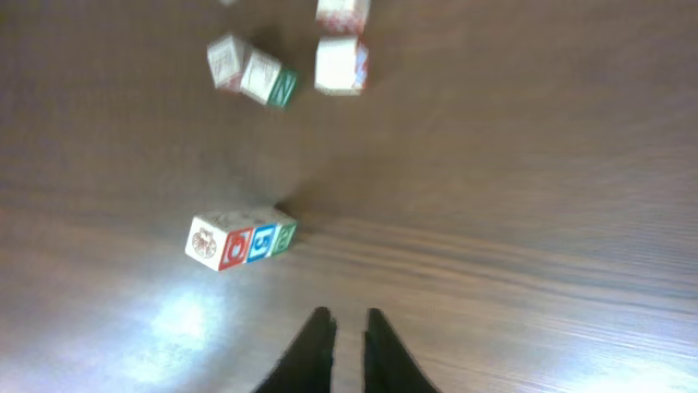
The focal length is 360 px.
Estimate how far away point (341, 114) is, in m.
0.30
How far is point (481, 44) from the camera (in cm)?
26.0
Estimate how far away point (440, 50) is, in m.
0.27
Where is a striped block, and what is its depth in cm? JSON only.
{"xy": [236, 238], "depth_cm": 24.7}
